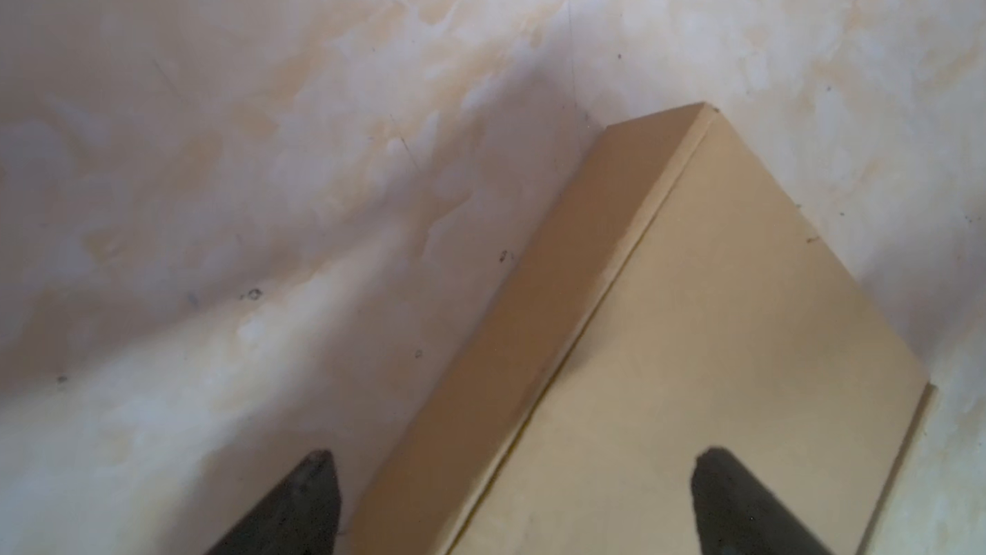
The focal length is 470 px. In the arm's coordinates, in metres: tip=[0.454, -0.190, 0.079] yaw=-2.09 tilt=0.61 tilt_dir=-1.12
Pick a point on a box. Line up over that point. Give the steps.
Box: pixel (681, 326)
Spot straight below the gripper: (478, 434)
Offset right in the image ≈ 0.058 m
Offset up in the image ≈ 0.022 m
Image right, in the arm's axes = (cos(yaw), sin(yaw)) = (cos(-2.09), sin(-2.09)) = (-0.496, -0.868)
Image up, in the arm's axes = (-sin(yaw), cos(yaw)) = (0.868, -0.496)
Move = offset right × image right + offset up × image up = 0.058 × (-0.496, -0.868) + 0.022 × (0.868, -0.496) = (-0.010, -0.061) m
New position = tip + move = (0.454, -0.190) + (-0.010, -0.061) = (0.444, -0.251) m
Distance to move = √((-0.010)² + (-0.061)²) = 0.062 m
Lined up to begin with (within 0.02 m)? 0.062 ≥ 0.02, so no
